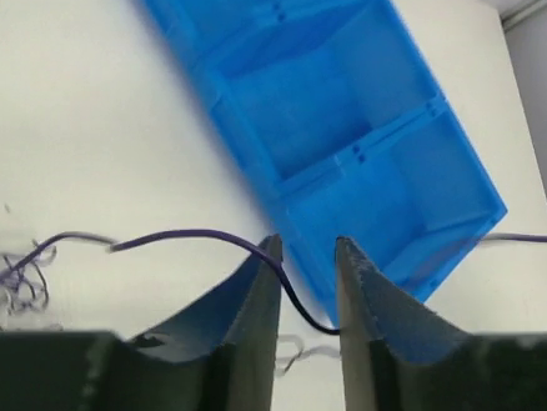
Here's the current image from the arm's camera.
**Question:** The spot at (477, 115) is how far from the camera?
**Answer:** 77.4 cm

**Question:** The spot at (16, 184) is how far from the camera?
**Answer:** 40.8 cm

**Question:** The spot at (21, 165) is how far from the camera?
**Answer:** 41.4 cm

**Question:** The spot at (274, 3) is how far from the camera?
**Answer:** 45.0 cm

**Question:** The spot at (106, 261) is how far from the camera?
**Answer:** 42.8 cm

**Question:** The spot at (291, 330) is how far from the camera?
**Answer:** 50.0 cm

